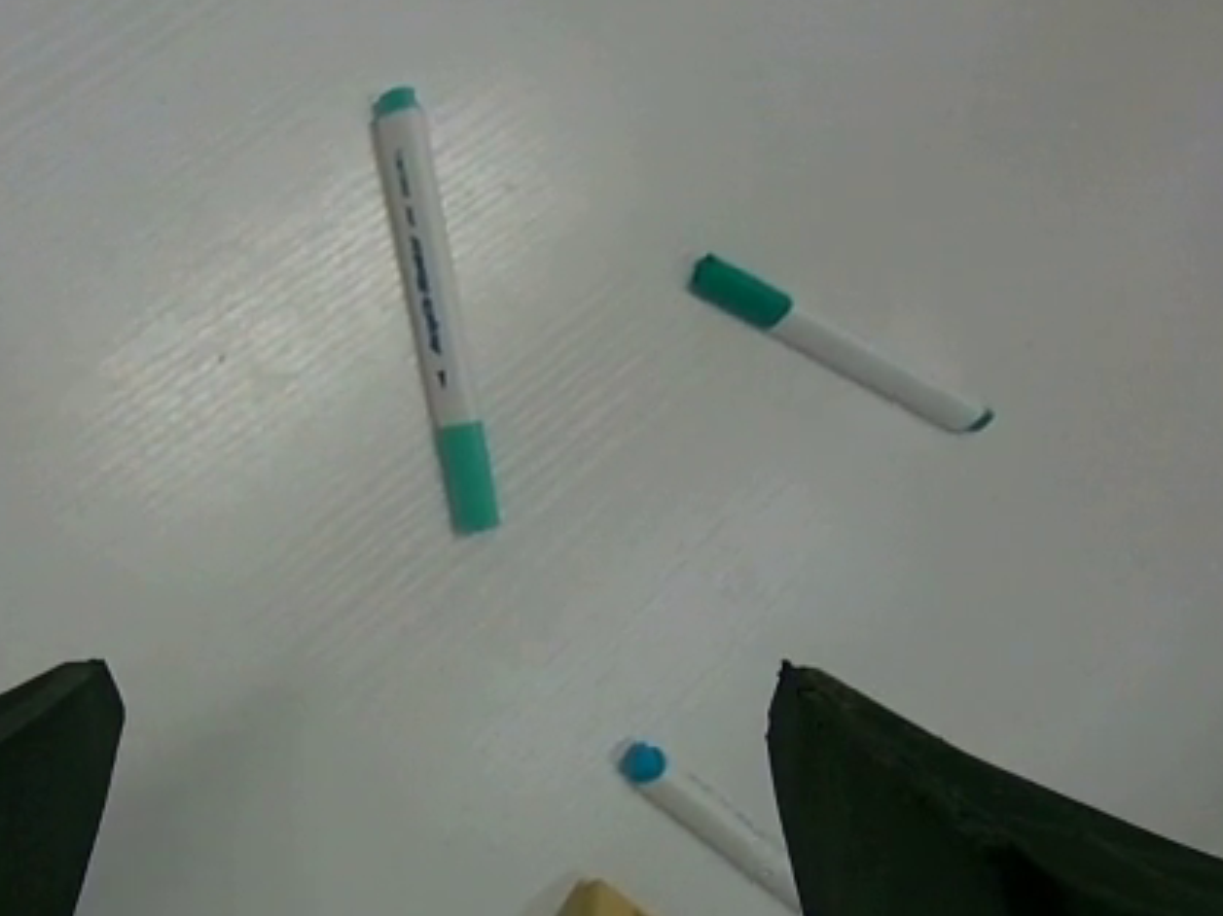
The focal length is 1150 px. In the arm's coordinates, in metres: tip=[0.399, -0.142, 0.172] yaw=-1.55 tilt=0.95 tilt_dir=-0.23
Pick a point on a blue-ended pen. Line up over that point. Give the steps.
Blue-ended pen: pixel (404, 156)
Where the gripper would land: (256, 643)
Offset right in the image ~ 0.040 m
Offset up in the image ~ 0.132 m
Image right, in the arm's axes = (cos(yaw), sin(yaw)) = (cos(-1.55), sin(-1.55)) = (0.021, -1.000)
Image up, in the arm's axes = (-sin(yaw), cos(yaw)) = (1.000, 0.021)
Move = offset right * image right + offset up * image up = 0.040 * (0.021, -1.000) + 0.132 * (1.000, 0.021) = (0.133, -0.037) m
New position = tip + move = (0.399, -0.142) + (0.133, -0.037) = (0.532, -0.179) m
Length of the move = sqrt(0.133**2 + (-0.037)**2) = 0.138 m
Already lined up (within 0.02 m)? 0.138 >= 0.02, so no
